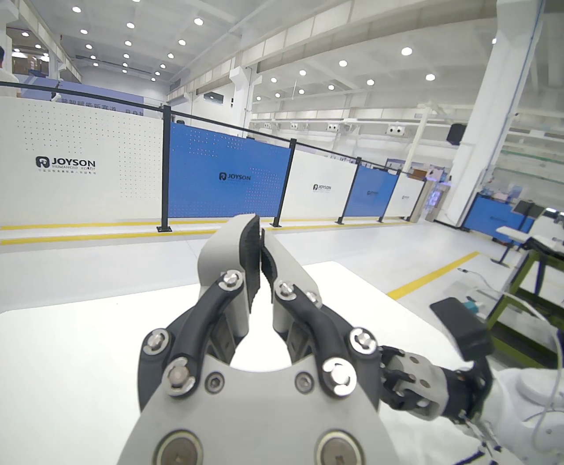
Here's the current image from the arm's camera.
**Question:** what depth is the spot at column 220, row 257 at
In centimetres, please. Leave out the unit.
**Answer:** 12.1

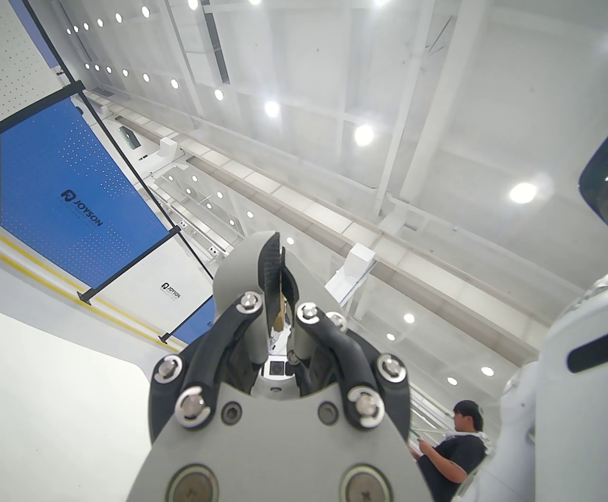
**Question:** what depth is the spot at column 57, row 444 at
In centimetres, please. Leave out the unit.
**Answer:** 26.9

